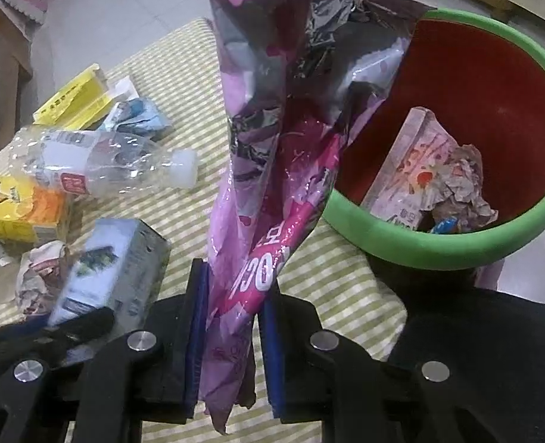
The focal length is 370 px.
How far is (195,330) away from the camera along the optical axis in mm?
88

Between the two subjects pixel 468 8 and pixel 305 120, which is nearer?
pixel 305 120

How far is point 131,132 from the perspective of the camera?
329mm

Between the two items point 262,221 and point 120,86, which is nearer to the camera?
point 262,221

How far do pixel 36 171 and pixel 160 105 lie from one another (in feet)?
0.521

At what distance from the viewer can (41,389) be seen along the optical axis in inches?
2.37

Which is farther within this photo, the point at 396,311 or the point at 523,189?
the point at 523,189

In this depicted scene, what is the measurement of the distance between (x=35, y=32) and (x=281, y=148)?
3089 mm

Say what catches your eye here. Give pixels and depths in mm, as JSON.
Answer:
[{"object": "crumpled pink foil wrapper", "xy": [277, 150], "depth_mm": 93}]

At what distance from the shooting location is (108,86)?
408mm

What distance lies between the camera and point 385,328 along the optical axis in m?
0.213

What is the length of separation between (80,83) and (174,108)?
0.449 ft

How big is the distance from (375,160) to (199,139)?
20.9 centimetres

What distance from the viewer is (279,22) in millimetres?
76

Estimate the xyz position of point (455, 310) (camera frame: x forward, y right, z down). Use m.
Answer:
(0.207, 0.117, 0.058)

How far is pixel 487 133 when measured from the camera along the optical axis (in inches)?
13.24

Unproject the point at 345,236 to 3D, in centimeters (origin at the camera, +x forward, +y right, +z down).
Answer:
(23.7, 4.8, 1.0)

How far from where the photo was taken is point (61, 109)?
37.7 centimetres
